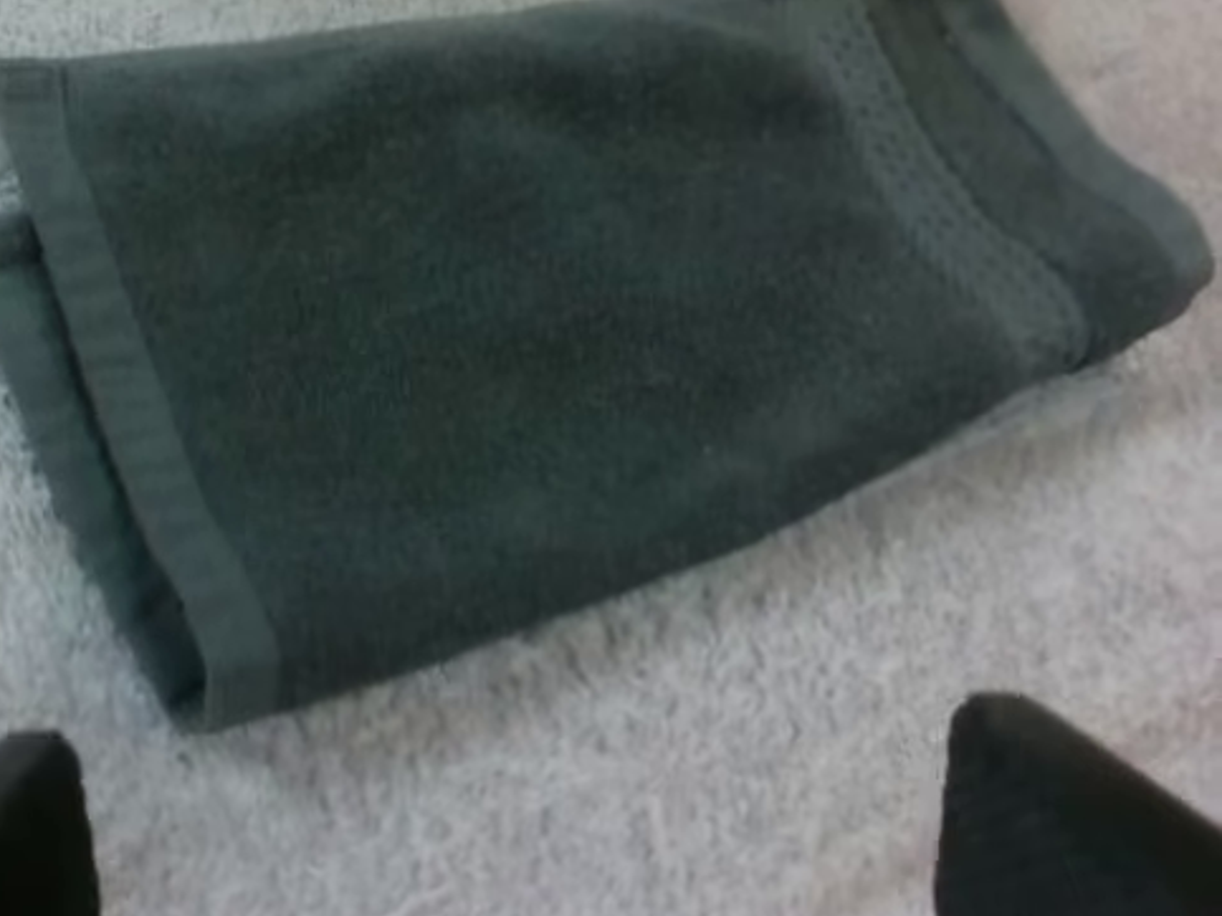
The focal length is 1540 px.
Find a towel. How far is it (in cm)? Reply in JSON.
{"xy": [416, 337], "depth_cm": 33.3}
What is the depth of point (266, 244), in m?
0.33
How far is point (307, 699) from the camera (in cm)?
29.3
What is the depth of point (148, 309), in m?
0.31
